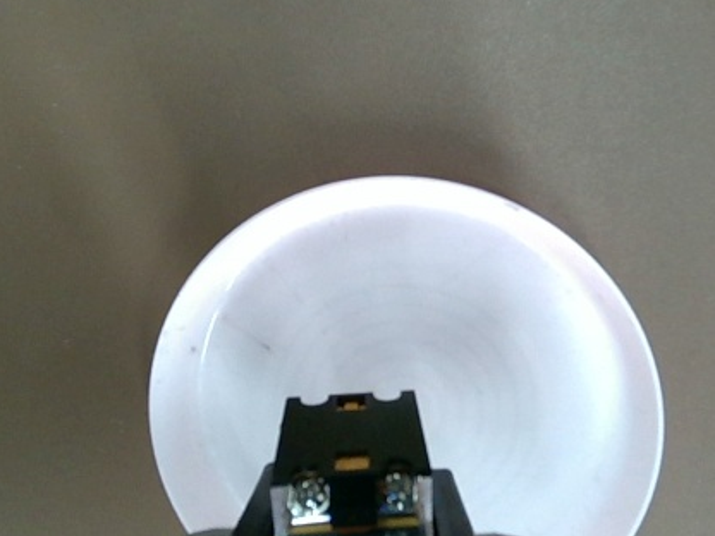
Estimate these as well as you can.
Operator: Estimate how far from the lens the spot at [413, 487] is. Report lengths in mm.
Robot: Roughly 130mm from the viewpoint.
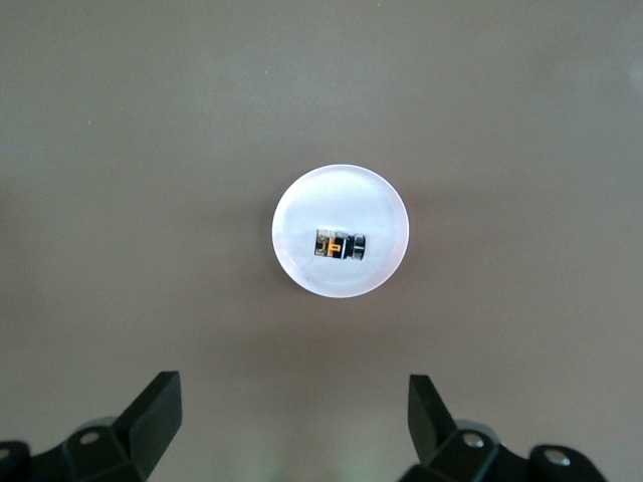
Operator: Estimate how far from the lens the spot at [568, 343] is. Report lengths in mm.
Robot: Roughly 578mm from the viewpoint.
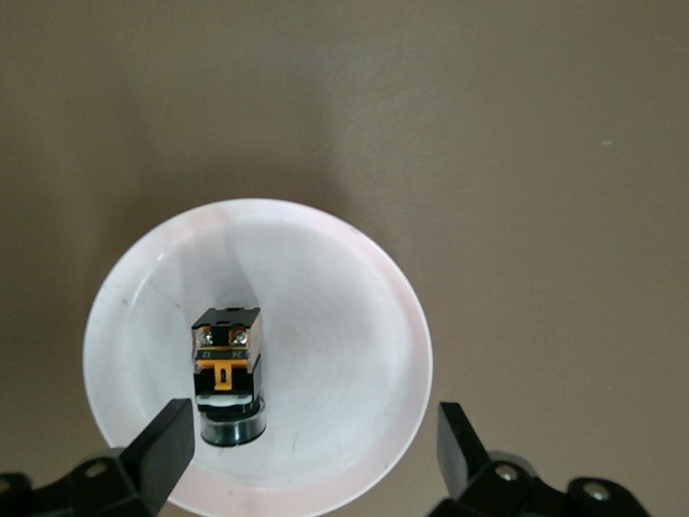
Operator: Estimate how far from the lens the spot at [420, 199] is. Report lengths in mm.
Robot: Roughly 230mm from the viewpoint.
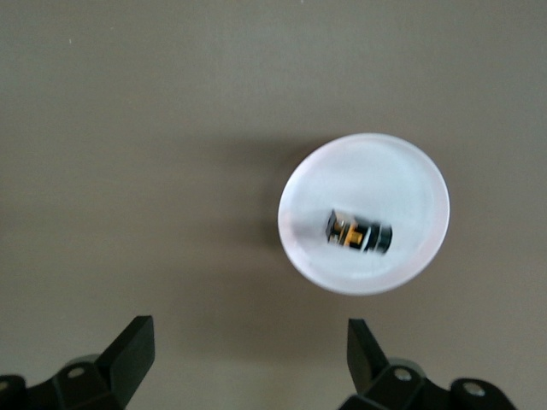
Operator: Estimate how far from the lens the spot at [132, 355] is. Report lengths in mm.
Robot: Roughly 127mm from the viewpoint.
